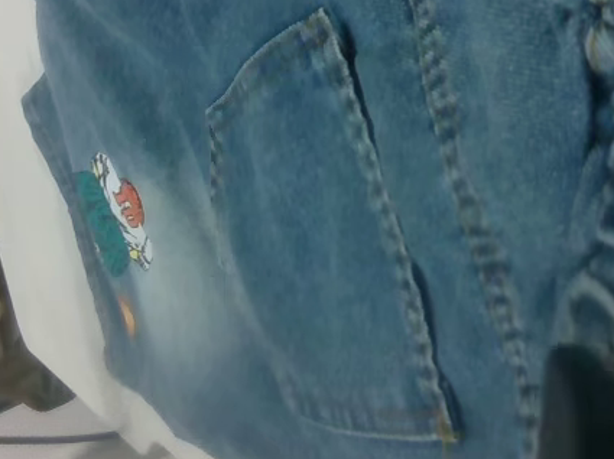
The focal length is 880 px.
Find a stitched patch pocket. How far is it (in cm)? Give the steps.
Position in the image: (315, 257)
Edge pixels: (251, 58), (371, 435)
Apparent size = √((371 - 251)² + (435 - 58)²) = 396 px
Physical size ≈ 12.0 cm
Depth = focal length × physical size / apparent size = 880 × 12.0 / 396 = 26.7 cm
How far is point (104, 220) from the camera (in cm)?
45.5
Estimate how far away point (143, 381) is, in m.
0.48
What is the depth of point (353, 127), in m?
0.23
